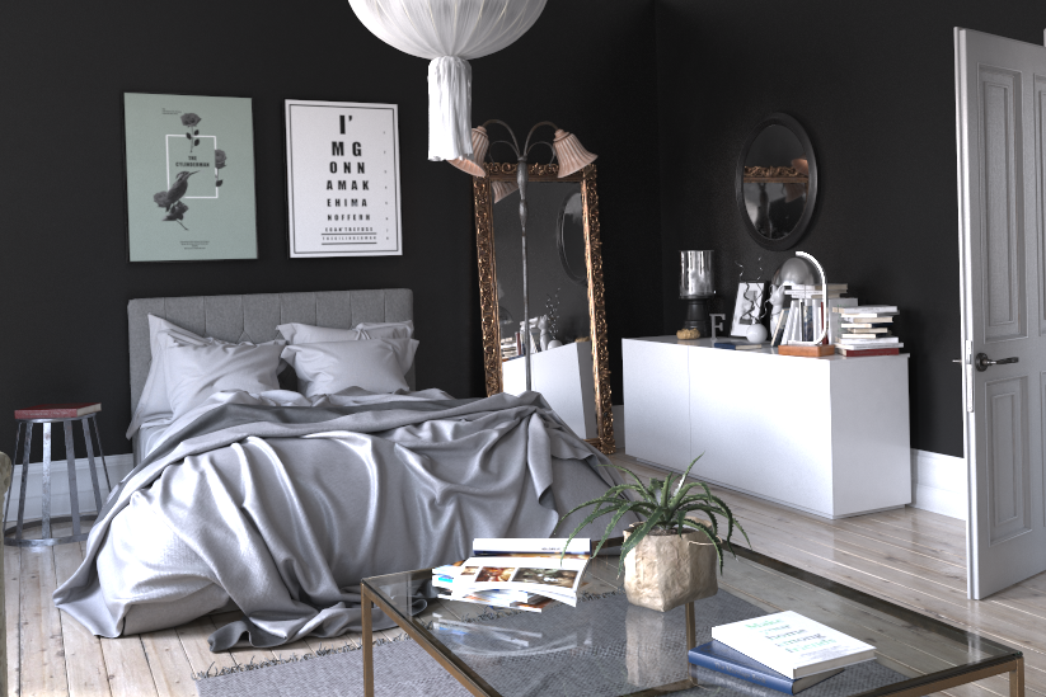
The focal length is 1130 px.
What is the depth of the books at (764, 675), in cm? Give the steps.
Edges: (688, 651), (821, 681)
Physical span ≈ 29.6 cm
Apparent span = √((821 - 688)² + (681 - 651)²) = 136 px
Distance from the camera = focal length · physical span / apparent span = 1130 · 29.6 / 136 = 245.9 cm
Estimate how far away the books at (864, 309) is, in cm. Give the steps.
Edges: (838, 311), (898, 310)
Physical span ≈ 33.8 cm
Apparent span = √((898 - 838)² + (311 - 310)²) = 60 px
Distance from the camera = focal length · physical span / apparent span = 1130 · 33.8 / 60 = 636.6 cm
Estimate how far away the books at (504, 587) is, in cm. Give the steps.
Edges: (431, 584), (575, 589)
Physical span ≈ 38.0 cm
Apparent span = √((575 - 431)² + (589 - 584)²) = 144 px
Distance from the camera = focal length · physical span / apparent span = 1130 · 38.0 / 144 = 298.2 cm
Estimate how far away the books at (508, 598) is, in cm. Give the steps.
Edges: (439, 588), (575, 605)
Physical span ≈ 36.2 cm
Apparent span = √((575 - 439)² + (605 - 588)²) = 137 px
Distance from the camera = focal length · physical span / apparent span = 1130 · 36.2 / 137 = 298.6 cm
